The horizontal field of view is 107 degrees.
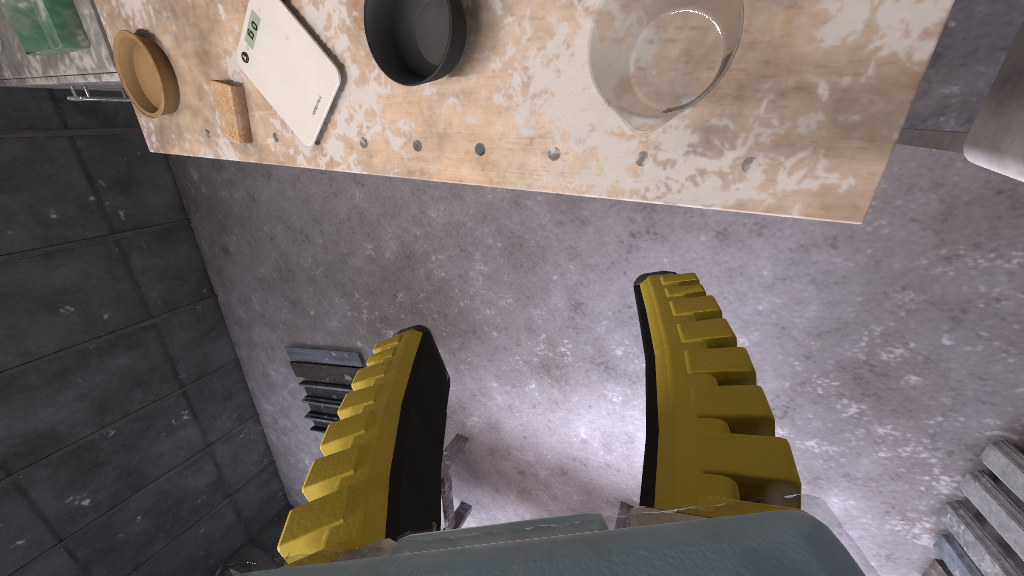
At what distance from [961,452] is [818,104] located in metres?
1.538

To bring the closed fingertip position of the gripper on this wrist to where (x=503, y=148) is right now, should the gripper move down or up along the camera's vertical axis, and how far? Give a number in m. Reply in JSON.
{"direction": "up", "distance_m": 0.225}

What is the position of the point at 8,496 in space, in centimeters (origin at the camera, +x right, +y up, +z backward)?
(-298.2, -123.5, -224.0)

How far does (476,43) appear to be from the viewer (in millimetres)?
520

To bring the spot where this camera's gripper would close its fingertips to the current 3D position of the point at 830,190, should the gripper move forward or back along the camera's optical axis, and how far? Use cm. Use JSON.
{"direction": "forward", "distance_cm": 27.2}

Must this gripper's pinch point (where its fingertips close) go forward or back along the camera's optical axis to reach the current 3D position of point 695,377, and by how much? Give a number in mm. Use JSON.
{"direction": "back", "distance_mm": 61}

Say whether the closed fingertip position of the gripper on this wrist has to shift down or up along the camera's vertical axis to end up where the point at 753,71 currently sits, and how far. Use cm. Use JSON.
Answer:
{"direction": "up", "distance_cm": 24.9}

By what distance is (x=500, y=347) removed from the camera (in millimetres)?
1893

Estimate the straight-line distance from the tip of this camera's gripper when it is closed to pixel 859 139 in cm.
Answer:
45.8

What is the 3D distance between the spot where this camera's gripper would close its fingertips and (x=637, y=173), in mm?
420

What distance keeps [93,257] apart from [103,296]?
0.258 metres

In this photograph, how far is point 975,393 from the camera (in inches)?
44.21

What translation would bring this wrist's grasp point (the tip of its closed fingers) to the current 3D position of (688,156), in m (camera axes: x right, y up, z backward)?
(0.206, 0.178, -0.320)

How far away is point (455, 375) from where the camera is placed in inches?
83.56

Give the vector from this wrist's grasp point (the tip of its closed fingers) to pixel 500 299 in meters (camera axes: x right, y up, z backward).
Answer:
(-0.063, -0.035, -1.641)

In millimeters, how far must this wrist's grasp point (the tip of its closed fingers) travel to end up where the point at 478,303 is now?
1720

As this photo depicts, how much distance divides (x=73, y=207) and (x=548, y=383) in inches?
116.79

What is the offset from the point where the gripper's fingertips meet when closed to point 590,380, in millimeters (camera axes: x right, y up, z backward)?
(349, -403, -1586)

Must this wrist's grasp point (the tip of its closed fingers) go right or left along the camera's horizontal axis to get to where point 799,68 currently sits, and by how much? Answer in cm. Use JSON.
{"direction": "right", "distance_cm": 28.5}

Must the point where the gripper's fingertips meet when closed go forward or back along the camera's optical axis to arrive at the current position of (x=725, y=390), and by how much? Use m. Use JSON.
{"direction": "back", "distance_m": 0.067}
